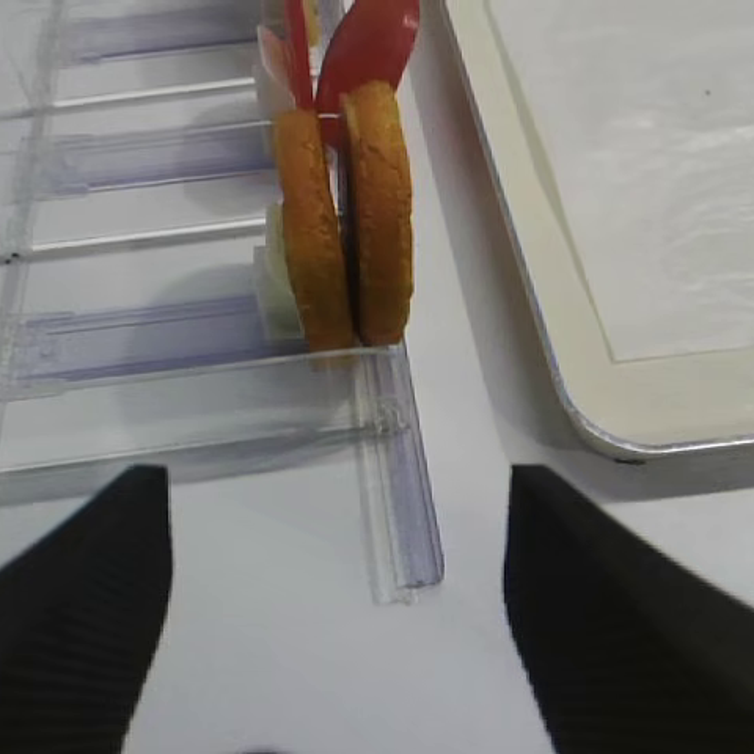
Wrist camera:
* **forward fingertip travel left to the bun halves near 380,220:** 14 centimeters
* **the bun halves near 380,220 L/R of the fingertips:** right
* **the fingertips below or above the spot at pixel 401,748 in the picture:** above
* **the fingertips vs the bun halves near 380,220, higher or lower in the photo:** lower
